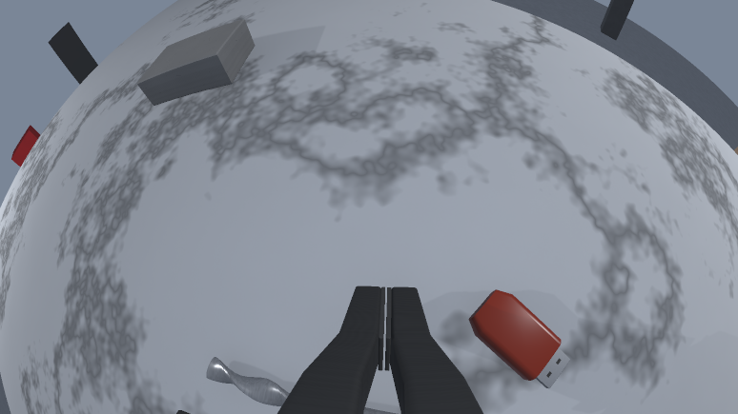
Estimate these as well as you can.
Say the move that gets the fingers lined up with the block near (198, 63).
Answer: left: 0.134 m, then up: 0.114 m
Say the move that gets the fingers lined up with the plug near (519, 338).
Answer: right: 0.047 m, then down: 0.008 m
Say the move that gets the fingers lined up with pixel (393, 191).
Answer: right: 0.002 m, then up: 0.029 m
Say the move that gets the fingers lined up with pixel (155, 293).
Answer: left: 0.116 m, then down: 0.013 m
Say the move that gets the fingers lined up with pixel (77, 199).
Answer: left: 0.268 m, then up: 0.028 m
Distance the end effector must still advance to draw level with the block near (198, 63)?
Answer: about 0.095 m
